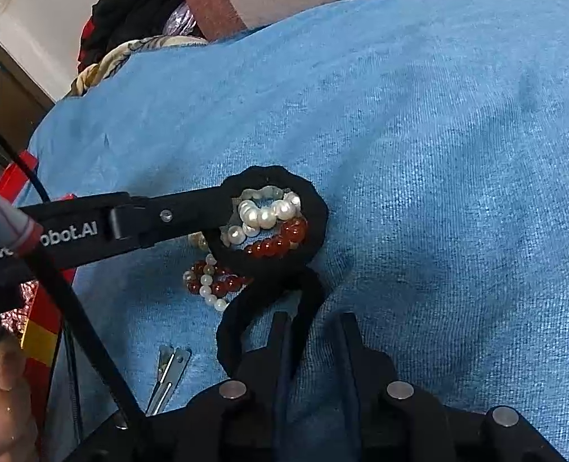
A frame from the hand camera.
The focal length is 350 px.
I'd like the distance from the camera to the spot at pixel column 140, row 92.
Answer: 413 mm.
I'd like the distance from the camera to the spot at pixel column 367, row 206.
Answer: 138 mm.
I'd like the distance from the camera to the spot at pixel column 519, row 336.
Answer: 89 mm.
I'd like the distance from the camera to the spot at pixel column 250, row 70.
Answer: 291 mm.
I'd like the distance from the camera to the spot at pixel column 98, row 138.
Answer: 391 mm.
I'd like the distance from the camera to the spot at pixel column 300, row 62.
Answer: 256 mm.
